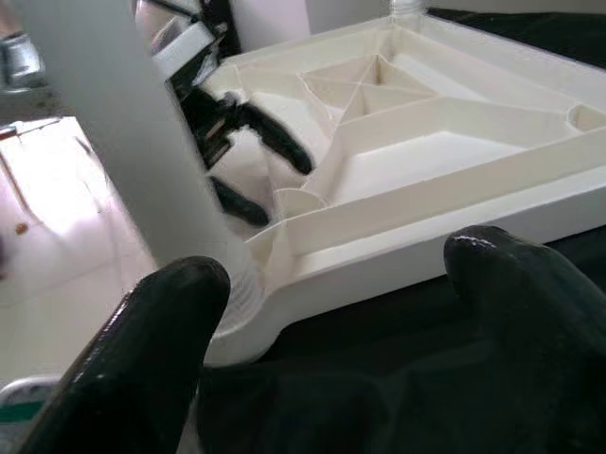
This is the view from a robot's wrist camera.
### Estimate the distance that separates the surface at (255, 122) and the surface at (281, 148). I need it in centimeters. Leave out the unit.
3

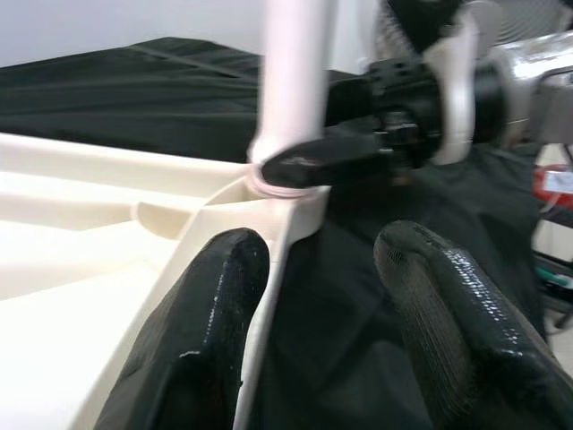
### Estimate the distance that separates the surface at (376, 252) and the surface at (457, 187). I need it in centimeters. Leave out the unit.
25

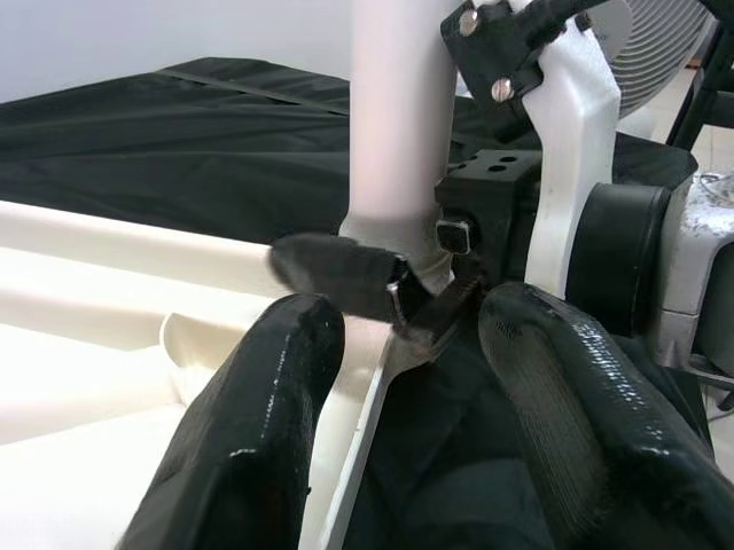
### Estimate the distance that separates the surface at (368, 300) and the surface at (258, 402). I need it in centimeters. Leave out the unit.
8

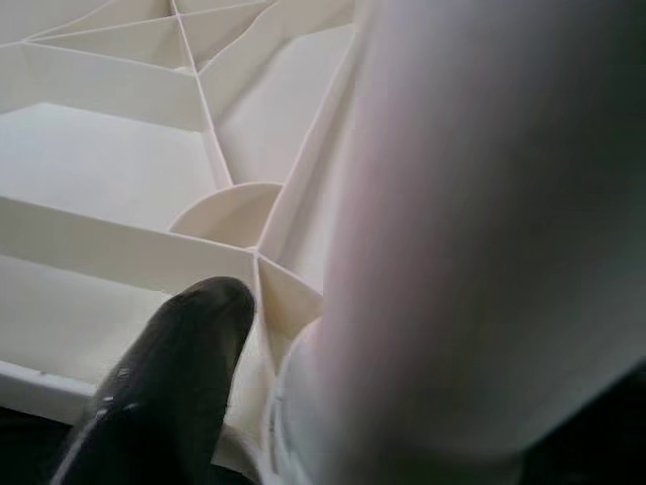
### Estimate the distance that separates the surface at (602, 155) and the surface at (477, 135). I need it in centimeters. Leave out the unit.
2

